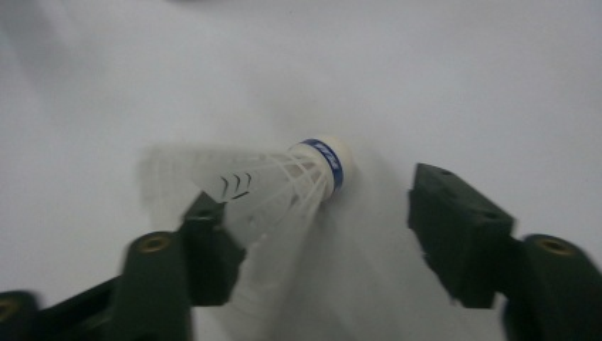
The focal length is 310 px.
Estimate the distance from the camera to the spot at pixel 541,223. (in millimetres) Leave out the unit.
143
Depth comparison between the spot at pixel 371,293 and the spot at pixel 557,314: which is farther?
spot at pixel 371,293
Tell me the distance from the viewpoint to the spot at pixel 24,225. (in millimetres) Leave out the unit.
125
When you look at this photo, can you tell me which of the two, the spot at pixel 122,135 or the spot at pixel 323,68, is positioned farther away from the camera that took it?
spot at pixel 323,68
